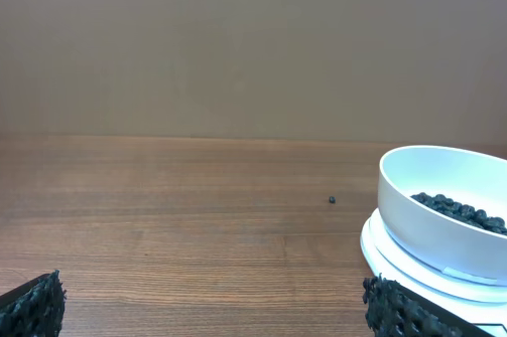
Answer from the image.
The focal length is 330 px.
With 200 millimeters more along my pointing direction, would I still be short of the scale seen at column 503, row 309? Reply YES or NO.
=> NO
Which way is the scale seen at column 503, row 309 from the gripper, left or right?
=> Right, that's it.
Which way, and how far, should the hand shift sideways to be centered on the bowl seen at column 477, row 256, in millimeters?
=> Around 190 millimeters to the right.
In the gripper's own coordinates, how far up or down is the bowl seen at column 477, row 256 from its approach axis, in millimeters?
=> The gripper should go 87 millimeters down.
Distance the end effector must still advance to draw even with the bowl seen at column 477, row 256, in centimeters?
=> Looks like 12.1 centimeters.
